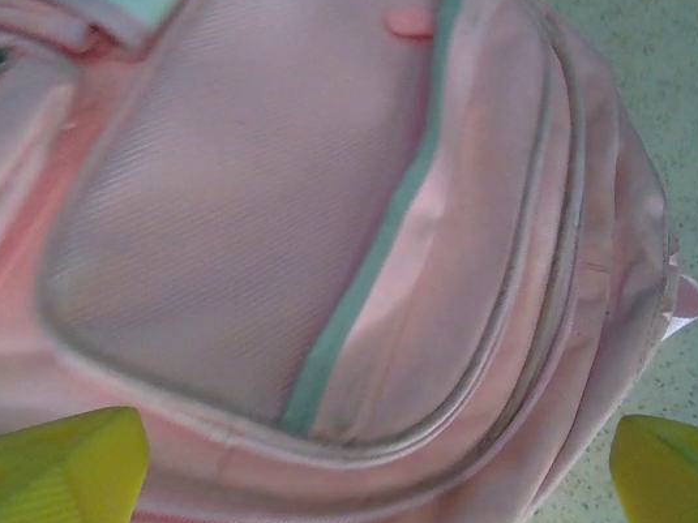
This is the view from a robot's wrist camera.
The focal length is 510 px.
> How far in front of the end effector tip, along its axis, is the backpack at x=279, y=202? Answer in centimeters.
9.5 centimeters
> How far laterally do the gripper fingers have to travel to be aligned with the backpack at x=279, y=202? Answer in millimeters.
left 34 millimeters
